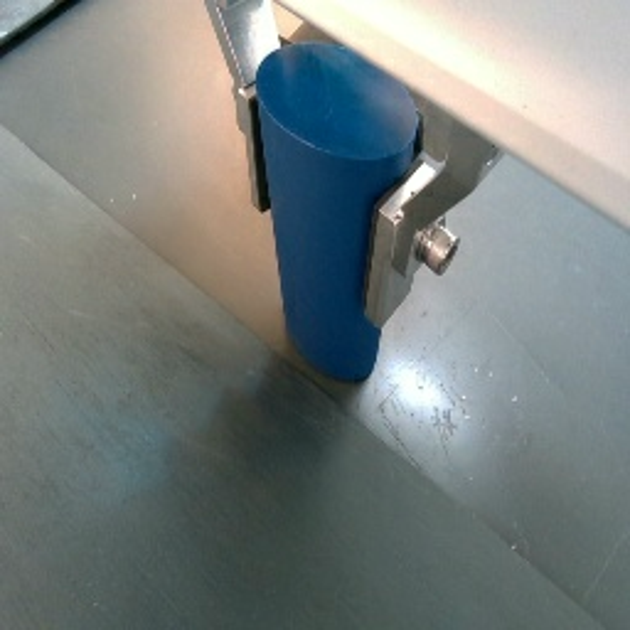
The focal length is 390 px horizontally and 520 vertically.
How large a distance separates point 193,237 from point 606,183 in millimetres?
199

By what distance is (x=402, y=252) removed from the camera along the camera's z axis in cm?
11.7

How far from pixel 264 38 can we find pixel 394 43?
0.074 meters

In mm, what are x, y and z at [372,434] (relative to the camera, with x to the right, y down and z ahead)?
(30, 42, 178)

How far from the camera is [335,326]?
0.514 ft

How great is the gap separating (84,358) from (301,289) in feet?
0.251

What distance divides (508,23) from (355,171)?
4.6cm

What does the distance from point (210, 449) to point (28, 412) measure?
0.158 feet

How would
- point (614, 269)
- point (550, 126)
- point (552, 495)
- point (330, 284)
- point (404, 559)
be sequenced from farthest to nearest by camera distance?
1. point (614, 269)
2. point (552, 495)
3. point (330, 284)
4. point (404, 559)
5. point (550, 126)

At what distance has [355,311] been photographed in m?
0.151

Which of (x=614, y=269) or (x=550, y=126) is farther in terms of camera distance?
(x=614, y=269)

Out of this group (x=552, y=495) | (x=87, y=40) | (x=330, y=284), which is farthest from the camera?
(x=87, y=40)

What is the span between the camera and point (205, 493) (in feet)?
0.342

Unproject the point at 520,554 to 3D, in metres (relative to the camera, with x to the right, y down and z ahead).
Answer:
(0.089, 0.075, 0.158)

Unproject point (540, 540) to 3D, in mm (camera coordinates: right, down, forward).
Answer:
(98, 71, 160)

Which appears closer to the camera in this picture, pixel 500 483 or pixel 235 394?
pixel 235 394

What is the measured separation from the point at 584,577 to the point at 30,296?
227 millimetres

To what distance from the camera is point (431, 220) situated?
0.355ft

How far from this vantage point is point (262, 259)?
8.49 inches

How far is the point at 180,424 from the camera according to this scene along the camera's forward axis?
0.119 meters

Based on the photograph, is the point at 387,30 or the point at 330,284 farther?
the point at 330,284

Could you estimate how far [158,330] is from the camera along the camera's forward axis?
15.0 centimetres

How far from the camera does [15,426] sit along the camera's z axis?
9.5 cm
